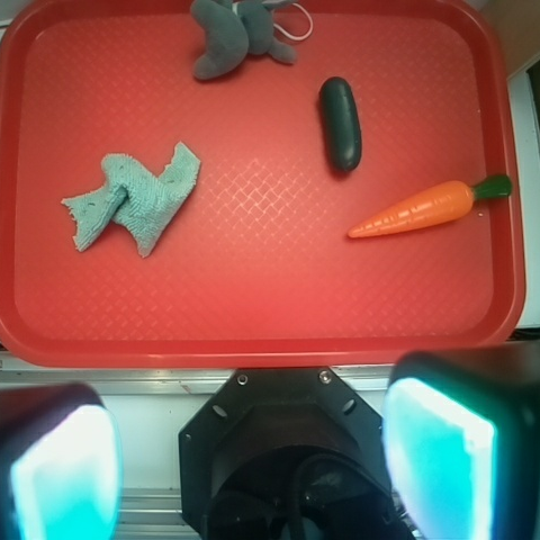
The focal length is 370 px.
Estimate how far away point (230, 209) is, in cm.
28.0
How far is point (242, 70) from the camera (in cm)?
28.6
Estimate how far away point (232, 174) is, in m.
0.28
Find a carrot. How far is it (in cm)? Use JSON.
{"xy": [415, 208], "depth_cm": 26.6}
